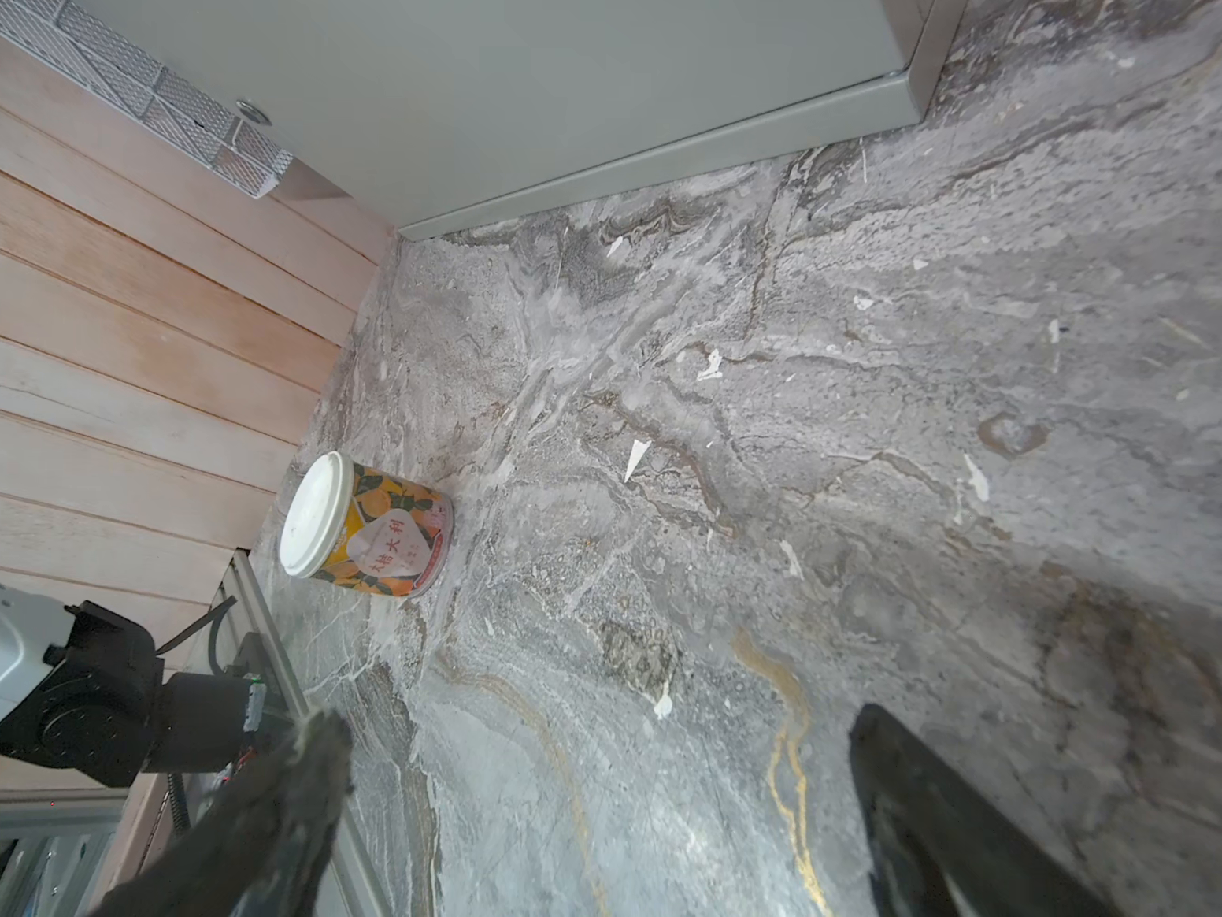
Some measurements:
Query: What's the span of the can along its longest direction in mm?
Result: 88 mm or so.
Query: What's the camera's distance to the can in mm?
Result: The camera is 282 mm from the can.
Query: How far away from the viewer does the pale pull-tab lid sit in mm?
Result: 279 mm, roughly.
